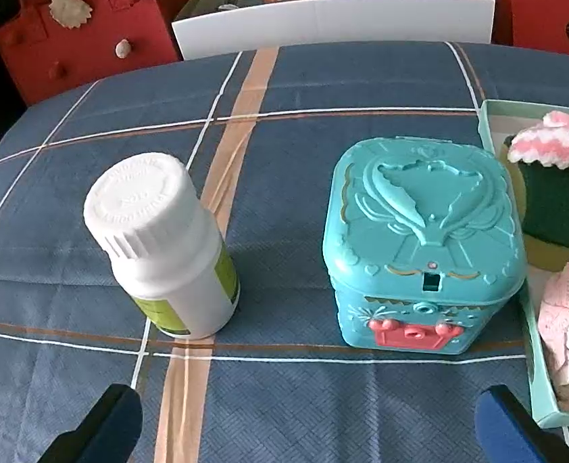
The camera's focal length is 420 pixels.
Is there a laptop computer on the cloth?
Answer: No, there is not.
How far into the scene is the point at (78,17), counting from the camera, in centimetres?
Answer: 48.7 centimetres
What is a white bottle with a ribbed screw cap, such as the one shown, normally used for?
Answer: It is normally used for storing pills or supplements.
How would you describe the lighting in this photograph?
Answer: The scene is evenly and adequately lit, so the main objects are clearly visible.
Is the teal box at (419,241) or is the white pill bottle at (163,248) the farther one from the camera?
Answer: The white pill bottle
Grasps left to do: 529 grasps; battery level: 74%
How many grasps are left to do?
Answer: 529 grasps
